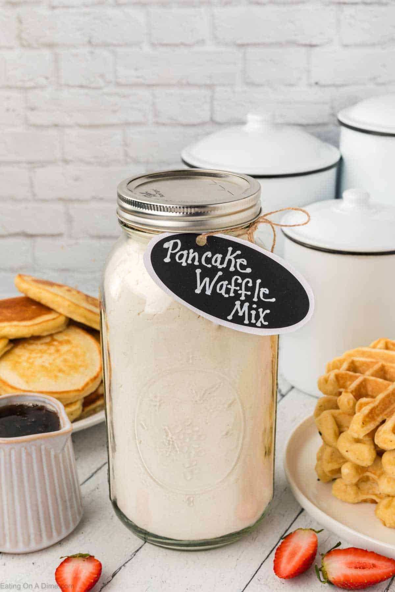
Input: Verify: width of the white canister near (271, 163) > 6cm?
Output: yes
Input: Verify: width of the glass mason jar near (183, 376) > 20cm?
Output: no
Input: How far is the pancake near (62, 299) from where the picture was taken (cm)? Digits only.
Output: 79.0
